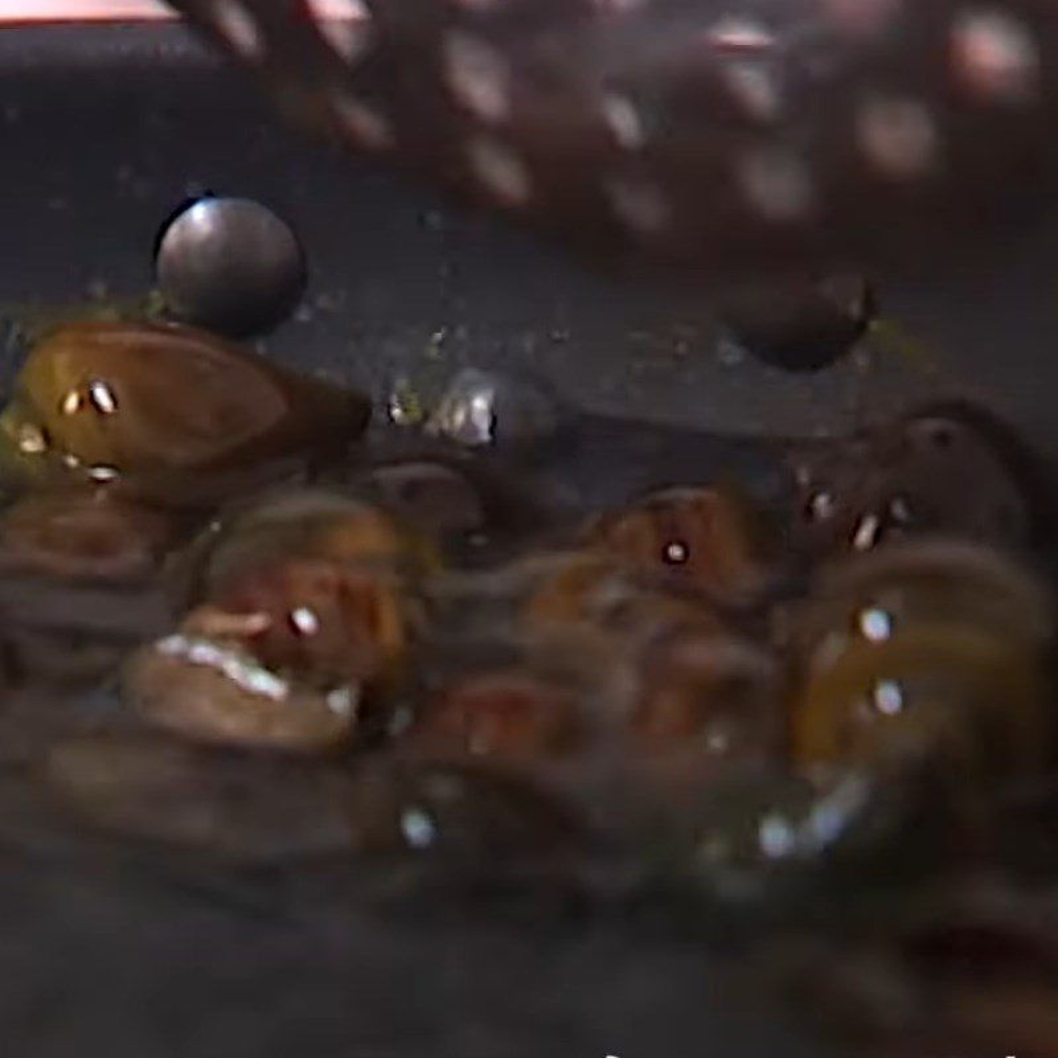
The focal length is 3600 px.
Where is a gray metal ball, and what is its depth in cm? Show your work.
Location: (230, 266)
Endpoints: (158, 244), (303, 290)
Span in the image = sqrt((303 - 158)^2 + (290 - 244)^2) = 152 px
Actual span: about 1.0 cm
Distance = focal length * actual span / span in the image = 3600 * 1.0 / 152 = 23.7 cm
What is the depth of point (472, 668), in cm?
20.4
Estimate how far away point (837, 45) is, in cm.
14.7
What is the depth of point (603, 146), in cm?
15.3
